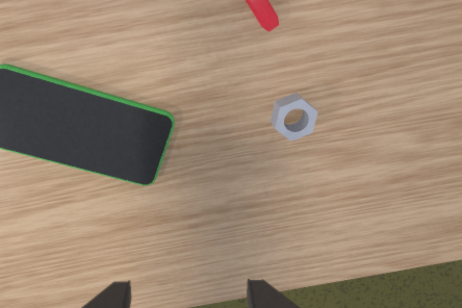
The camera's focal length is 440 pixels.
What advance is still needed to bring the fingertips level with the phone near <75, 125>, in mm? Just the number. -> 213
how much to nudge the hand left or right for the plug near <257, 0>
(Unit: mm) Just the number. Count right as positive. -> 52
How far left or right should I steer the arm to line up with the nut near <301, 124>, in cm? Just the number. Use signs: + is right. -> 9.5
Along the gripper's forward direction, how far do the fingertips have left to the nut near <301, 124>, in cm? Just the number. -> 22.3
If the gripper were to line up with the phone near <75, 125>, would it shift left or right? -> left
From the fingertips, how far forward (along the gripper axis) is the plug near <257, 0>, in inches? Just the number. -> 8.6
